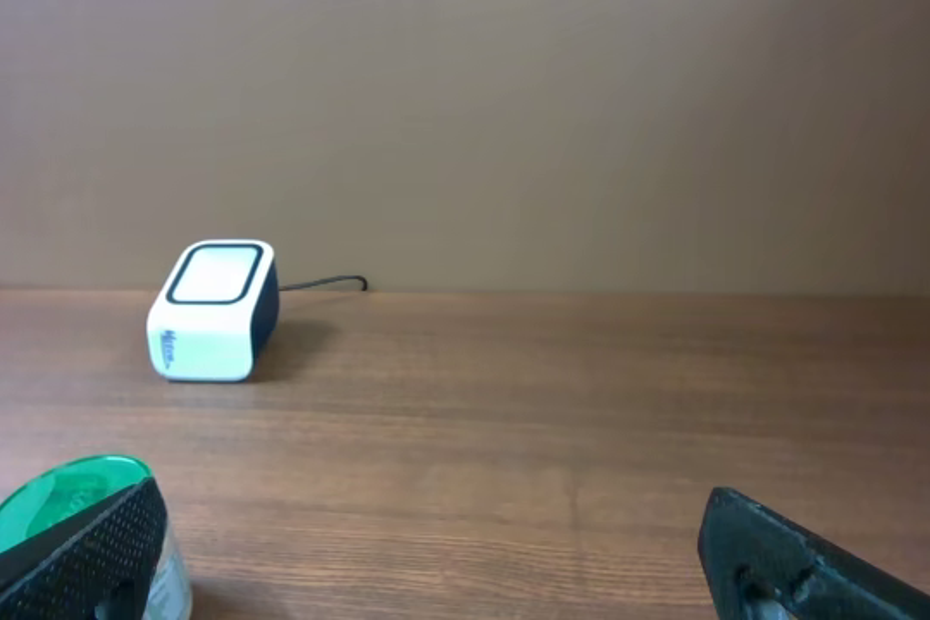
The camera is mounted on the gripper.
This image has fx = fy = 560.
Operator: to avoid bumping into the small white scanner at pixel [217, 303], should the gripper go left or right?
(1) left (2) right
Robot: 2
Operator: How should the gripper move laterally to back off from the green-lidded jar at pixel [83, 481]: to the right or to the left?
(1) right (2) left
Robot: 1
Operator: Would getting the green-lidded jar at pixel [83, 481] to the small white scanner at pixel [217, 303] involve moving it closer to the camera or farther from the camera?
(1) closer (2) farther
Robot: 2
Operator: To place the green-lidded jar at pixel [83, 481] at the small white scanner at pixel [217, 303], would a person move it down or up in the picture?
(1) down (2) up
Robot: 2
